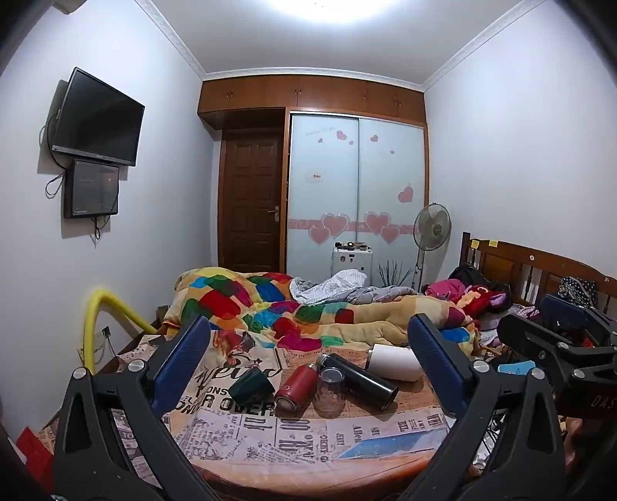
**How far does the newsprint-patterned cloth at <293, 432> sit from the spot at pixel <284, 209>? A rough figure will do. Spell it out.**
Two hundred twelve centimetres

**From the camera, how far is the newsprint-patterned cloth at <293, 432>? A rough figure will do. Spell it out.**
Thirty-six centimetres

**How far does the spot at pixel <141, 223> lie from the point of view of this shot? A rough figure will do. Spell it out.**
One hundred forty-four centimetres

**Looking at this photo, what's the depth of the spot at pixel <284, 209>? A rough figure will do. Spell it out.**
Two hundred thirty-three centimetres

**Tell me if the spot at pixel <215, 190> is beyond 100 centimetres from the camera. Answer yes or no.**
Yes

